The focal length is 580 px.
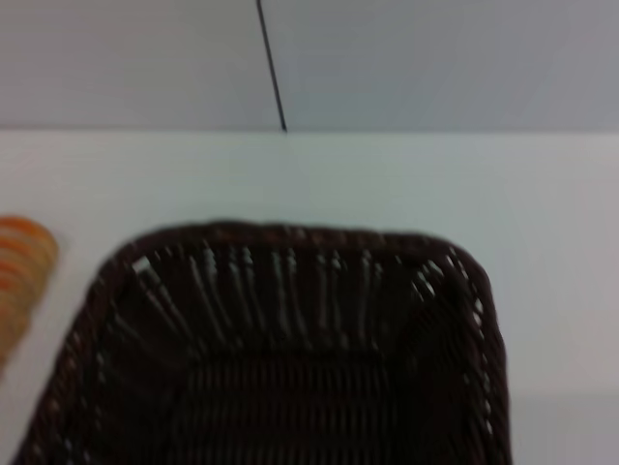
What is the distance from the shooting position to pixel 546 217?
1.447 feet

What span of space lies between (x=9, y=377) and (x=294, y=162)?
0.261 m

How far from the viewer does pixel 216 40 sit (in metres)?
0.432

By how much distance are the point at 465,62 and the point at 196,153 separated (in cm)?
23.3

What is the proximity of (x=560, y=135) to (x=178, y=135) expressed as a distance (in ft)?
1.066

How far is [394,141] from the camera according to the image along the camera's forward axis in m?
0.499

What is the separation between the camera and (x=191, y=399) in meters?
0.375

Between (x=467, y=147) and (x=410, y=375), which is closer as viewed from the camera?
(x=410, y=375)

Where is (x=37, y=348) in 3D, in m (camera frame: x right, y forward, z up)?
(-0.189, 0.401, -0.077)

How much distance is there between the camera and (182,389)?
1.240 feet

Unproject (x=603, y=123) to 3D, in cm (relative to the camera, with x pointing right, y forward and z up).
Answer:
(22.7, 46.8, 8.7)

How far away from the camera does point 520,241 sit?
17.01 inches

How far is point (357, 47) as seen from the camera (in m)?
0.418

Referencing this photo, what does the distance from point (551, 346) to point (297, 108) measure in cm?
26.3

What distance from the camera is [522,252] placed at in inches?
16.80

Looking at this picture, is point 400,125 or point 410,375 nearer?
point 410,375

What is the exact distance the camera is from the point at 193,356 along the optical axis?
0.386m

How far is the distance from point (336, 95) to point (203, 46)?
107 mm

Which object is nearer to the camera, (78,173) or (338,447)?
(338,447)

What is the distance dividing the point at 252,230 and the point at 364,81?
18.2 centimetres

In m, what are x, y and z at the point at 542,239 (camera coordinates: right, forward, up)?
(0.165, 0.431, -0.004)
